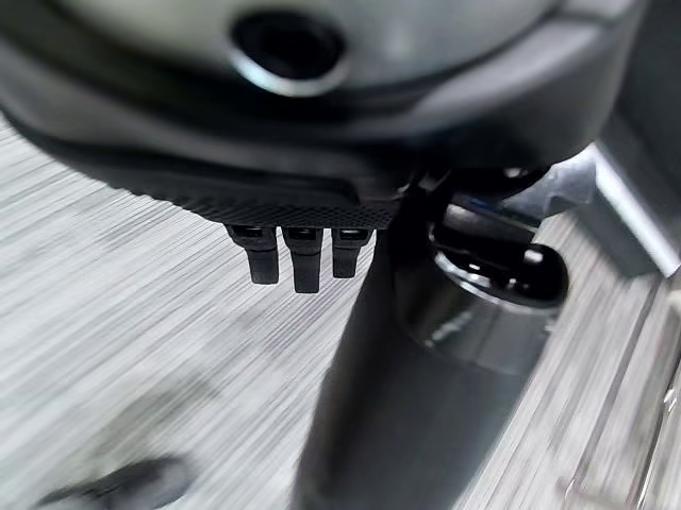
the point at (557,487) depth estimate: 80.6 centimetres
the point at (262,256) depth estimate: 15.1 centimetres
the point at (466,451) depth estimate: 6.6 centimetres
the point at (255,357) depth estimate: 60.8 centimetres
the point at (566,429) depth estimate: 85.4 centimetres
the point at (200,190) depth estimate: 6.6 centimetres
